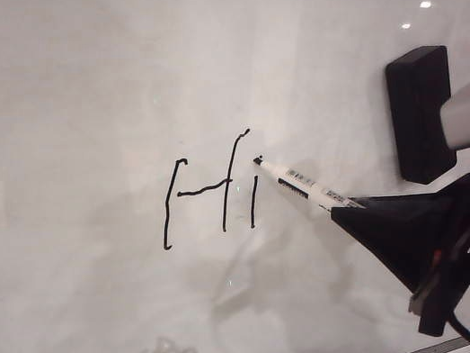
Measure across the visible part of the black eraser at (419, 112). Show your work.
True span ≈ 12.8 cm
Endpoints: (414, 48), (426, 183)
Span in pixels = √((426 - 414)² + (183 - 48)²) = 136 px
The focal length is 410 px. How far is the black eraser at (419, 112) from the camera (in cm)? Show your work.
Distance = focal length · true span / span in pixels = 410 · 12.8 / 136 = 38.6 cm
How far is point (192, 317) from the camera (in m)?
0.368
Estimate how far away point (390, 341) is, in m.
0.507
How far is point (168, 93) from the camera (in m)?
0.300
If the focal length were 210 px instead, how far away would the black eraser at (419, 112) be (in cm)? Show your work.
Distance = focal length · true span / span in pixels = 210 · 12.8 / 136 = 19.8 cm
